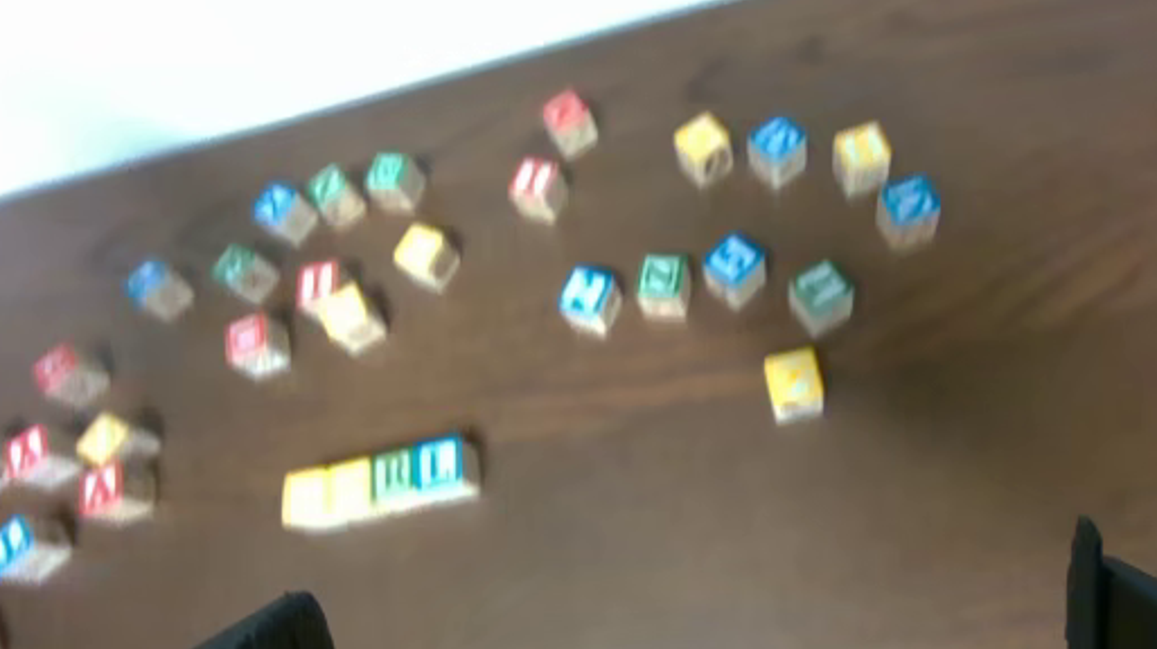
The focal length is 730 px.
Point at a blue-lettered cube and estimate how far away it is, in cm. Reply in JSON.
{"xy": [910, 208], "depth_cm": 46.9}
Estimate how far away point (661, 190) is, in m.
0.544
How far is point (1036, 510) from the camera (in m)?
0.413
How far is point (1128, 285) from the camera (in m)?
0.458
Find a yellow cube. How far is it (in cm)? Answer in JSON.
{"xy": [700, 140], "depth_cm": 51.8}
